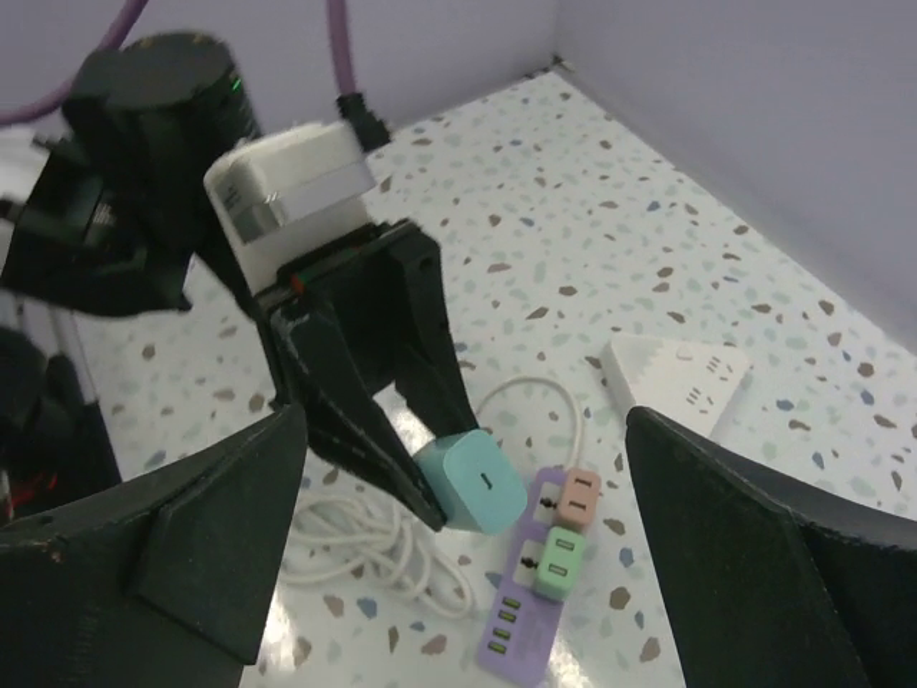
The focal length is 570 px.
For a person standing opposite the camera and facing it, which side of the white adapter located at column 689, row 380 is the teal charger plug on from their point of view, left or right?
Right
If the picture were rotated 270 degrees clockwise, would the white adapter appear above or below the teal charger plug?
Above
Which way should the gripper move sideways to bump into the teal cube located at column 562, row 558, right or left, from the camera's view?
Right
